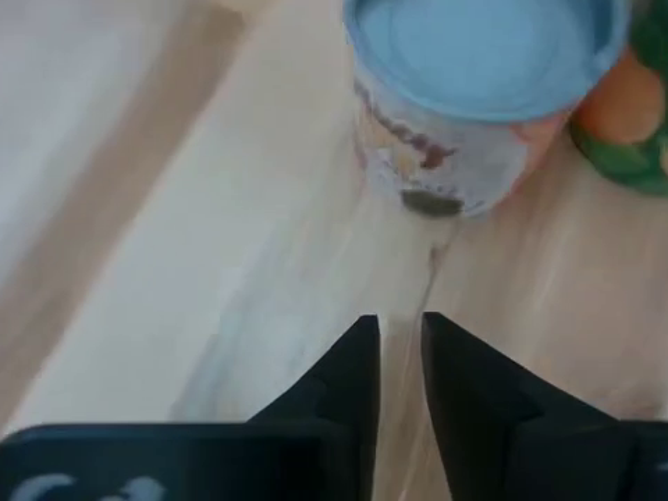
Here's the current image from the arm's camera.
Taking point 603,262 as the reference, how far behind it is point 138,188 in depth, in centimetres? 2.1
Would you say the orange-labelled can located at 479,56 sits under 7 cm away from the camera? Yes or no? No.
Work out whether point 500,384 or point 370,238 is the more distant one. point 370,238
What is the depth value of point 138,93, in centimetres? 17.1
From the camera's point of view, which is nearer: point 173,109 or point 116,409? point 116,409
